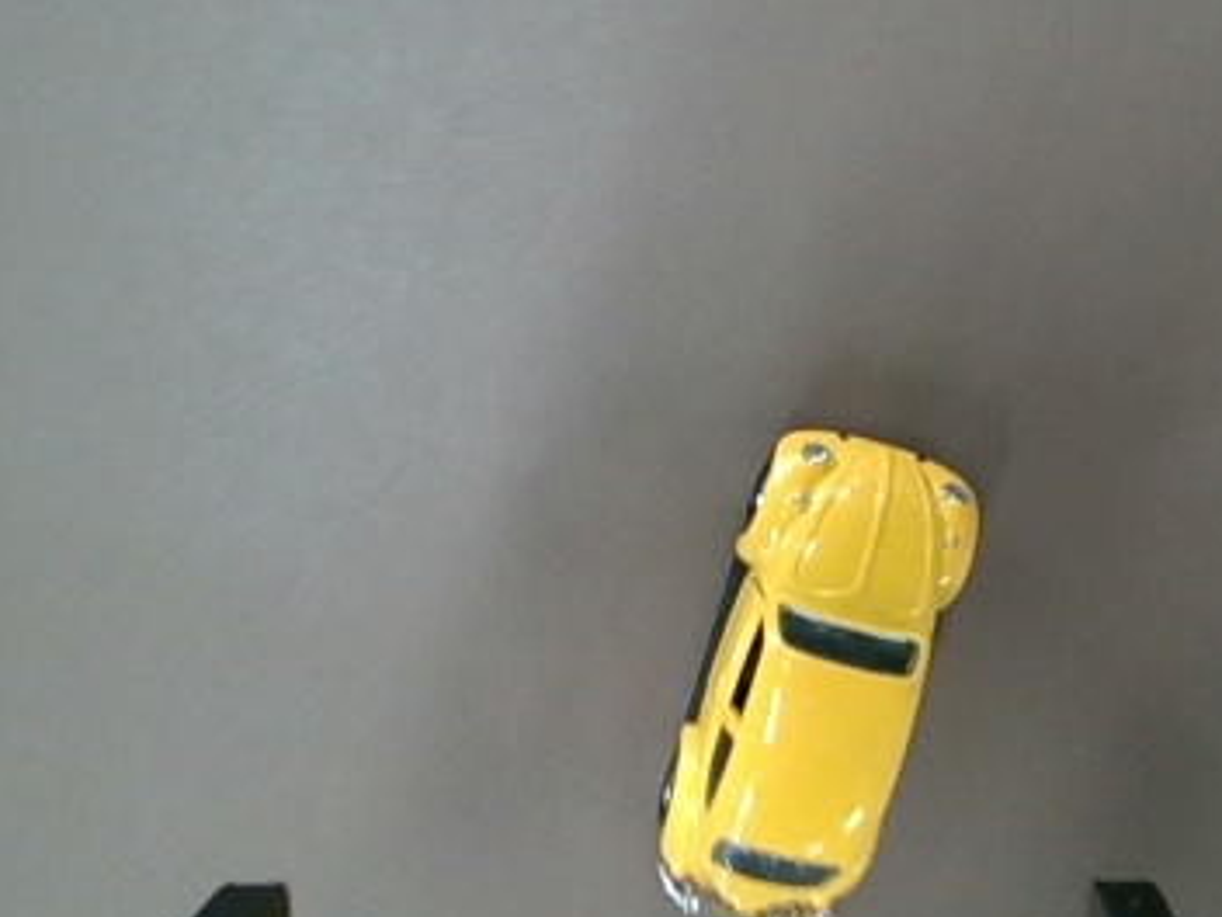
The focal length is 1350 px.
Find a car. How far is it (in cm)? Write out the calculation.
Position in the image: (821, 682)
Opposite edges: (711, 650), (918, 720)
Size in the image = sqrt((918 - 711)^2 + (720 - 650)^2) = 219 px
Real size ≈ 4.7 cm
Distance from the camera = focal length * real size / size in the image = 1350 * 4.7 / 219 = 29.0 cm
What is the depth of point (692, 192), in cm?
28.9
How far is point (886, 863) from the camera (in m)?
0.312
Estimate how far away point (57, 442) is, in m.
0.281
